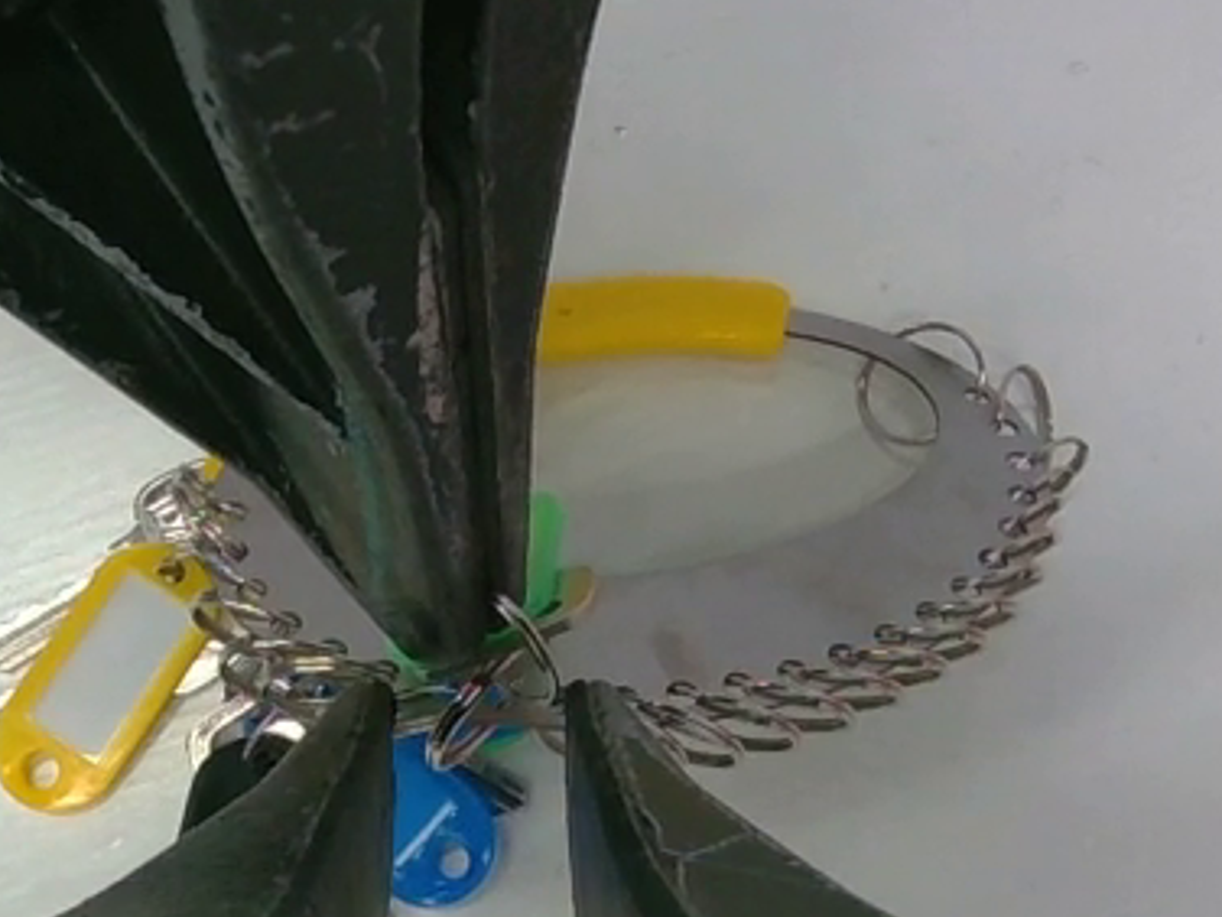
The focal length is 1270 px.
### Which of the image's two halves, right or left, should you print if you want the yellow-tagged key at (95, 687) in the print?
left

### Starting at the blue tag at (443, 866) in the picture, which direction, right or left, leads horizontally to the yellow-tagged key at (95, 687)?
left

